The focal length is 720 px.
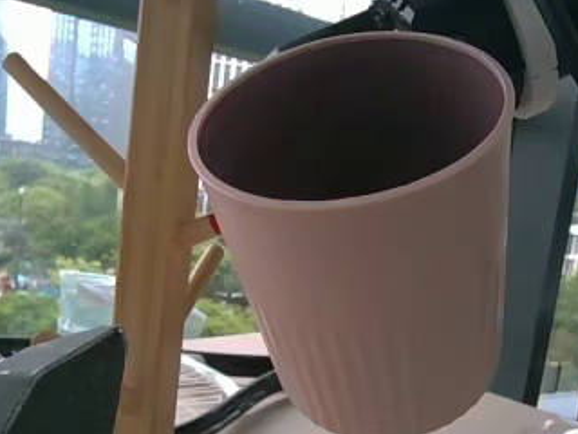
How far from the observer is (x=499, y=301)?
187 mm

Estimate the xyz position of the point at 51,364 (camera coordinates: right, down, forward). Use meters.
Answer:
(-0.025, 0.016, 0.075)

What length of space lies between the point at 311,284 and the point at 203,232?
0.08 m

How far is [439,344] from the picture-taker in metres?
0.17

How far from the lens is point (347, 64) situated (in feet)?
0.66

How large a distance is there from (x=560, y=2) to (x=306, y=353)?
0.15 m

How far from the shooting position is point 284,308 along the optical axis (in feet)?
0.57

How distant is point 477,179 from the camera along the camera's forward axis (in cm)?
15.0

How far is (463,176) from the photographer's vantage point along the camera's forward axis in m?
0.15

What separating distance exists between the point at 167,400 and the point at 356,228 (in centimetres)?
12.5

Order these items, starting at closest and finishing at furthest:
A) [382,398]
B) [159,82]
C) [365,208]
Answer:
[365,208], [382,398], [159,82]

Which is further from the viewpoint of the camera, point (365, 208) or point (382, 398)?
point (382, 398)

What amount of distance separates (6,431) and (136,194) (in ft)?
0.56

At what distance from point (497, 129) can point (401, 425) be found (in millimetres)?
86

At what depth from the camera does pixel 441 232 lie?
0.15 m

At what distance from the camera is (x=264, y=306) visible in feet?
0.61

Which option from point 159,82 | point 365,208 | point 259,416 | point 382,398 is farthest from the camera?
point 259,416

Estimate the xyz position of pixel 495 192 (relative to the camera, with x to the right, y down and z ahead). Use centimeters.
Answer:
(4.7, -0.5, 16.0)

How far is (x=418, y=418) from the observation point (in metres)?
0.19

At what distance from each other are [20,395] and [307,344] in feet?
0.38

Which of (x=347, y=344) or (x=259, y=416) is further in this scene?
(x=259, y=416)

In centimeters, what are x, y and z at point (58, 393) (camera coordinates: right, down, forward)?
(-2.5, 1.9, 7.5)
